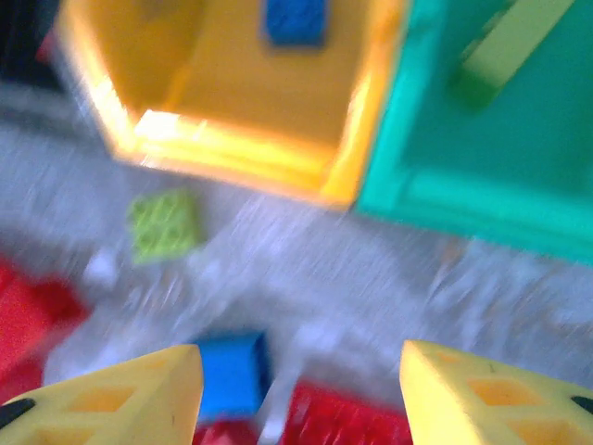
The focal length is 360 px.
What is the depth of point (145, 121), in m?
0.16
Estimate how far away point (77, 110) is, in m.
0.22
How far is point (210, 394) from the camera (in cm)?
17.1
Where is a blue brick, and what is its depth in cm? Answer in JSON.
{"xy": [295, 22], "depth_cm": 17.9}
